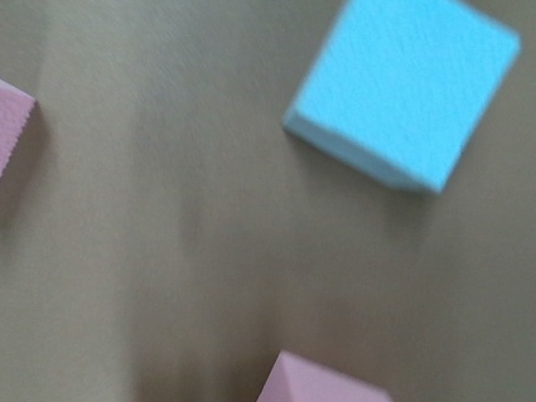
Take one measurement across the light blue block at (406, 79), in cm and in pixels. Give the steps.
Actual size ~ 6.0 cm
Endpoints: (328, 36), (478, 119)
Size in the image = sqrt((478 - 328)**2 + (119 - 36)**2) = 171 px
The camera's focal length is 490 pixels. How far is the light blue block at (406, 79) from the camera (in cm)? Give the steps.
Distance from the camera = focal length * actual size / size in the image = 490 * 6.0 / 171 = 17.2 cm
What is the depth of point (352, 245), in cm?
23.8
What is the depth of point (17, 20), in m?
0.21
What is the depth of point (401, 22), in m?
0.16
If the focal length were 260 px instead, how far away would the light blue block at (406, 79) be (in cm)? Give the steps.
Distance from the camera = focal length * actual size / size in the image = 260 * 6.0 / 171 = 9.1 cm
